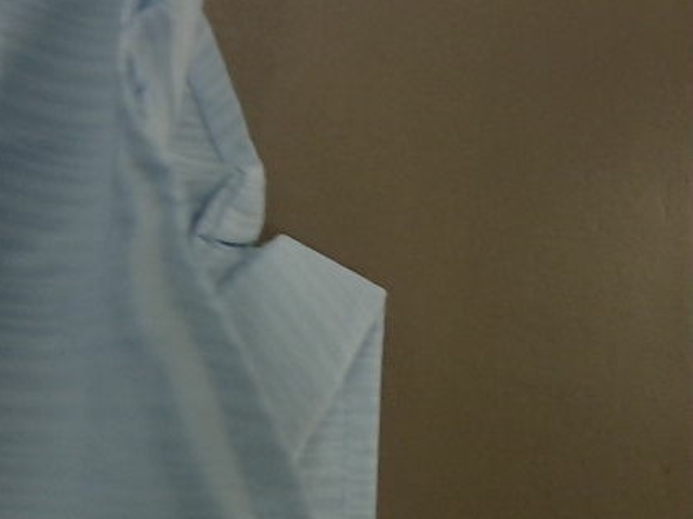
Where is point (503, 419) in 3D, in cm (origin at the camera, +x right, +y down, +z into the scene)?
(5.2, 5.4, 24.9)

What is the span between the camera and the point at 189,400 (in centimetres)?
18.0

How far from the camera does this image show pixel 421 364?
0.758 ft

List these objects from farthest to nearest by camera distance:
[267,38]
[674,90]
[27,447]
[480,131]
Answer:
[674,90] → [480,131] → [267,38] → [27,447]

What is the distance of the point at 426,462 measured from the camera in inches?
8.89

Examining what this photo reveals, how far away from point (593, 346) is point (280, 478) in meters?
0.148

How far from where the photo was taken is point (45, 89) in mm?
173

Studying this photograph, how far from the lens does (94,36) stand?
182 mm

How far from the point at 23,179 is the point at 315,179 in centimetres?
7.9

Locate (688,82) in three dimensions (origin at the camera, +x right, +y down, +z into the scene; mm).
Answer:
(165, -85, 362)

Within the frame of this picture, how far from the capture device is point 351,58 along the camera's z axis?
0.231 m

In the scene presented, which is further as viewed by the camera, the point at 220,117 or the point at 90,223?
the point at 220,117

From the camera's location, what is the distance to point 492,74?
0.272 m

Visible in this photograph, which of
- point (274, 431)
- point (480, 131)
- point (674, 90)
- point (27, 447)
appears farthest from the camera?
point (674, 90)

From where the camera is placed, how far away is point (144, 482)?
0.170 m

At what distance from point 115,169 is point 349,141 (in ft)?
0.240

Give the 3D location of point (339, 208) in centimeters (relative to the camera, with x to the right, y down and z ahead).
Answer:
(-0.2, -1.5, 22.0)

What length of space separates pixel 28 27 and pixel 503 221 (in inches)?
6.30

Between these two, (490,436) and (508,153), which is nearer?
(490,436)

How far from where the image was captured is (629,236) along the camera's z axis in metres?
0.312

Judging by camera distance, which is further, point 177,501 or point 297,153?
point 297,153

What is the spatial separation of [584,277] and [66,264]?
194 millimetres

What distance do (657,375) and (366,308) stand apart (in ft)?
0.521
